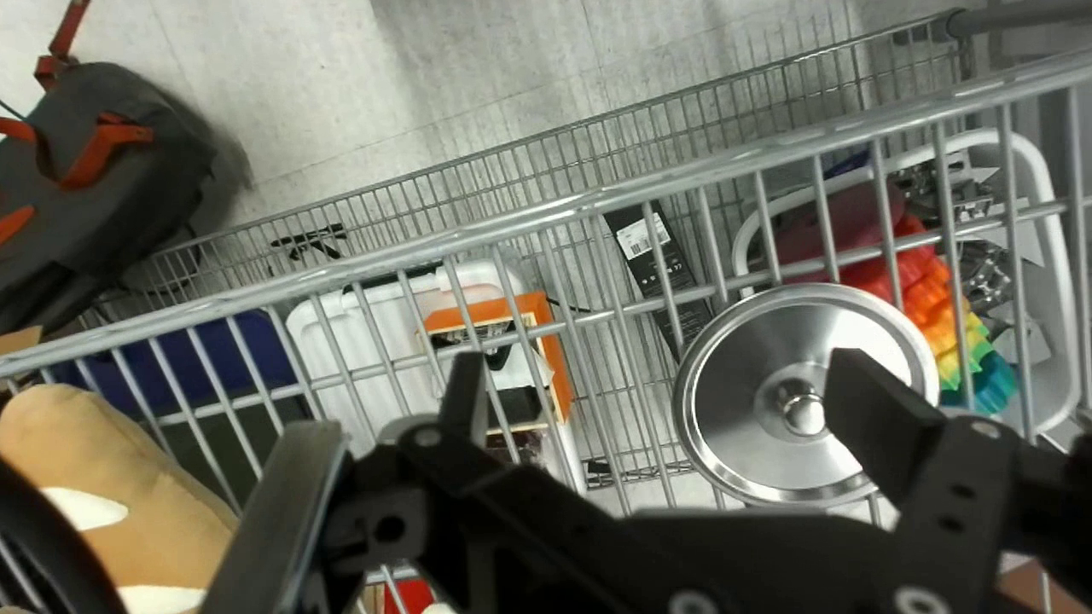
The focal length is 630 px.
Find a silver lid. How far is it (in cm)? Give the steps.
Position in the image: (760, 444)
Opposite edges: (728, 493), (870, 294)
Apparent size = √((870 - 728)² + (493 - 294)²) = 244 px
True size ≈ 9.6 cm
Distance = focal length × true size / apparent size = 630 × 9.6 / 244 = 24.8 cm
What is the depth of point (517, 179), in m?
0.888
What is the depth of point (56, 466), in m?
0.244
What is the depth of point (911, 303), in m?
0.563
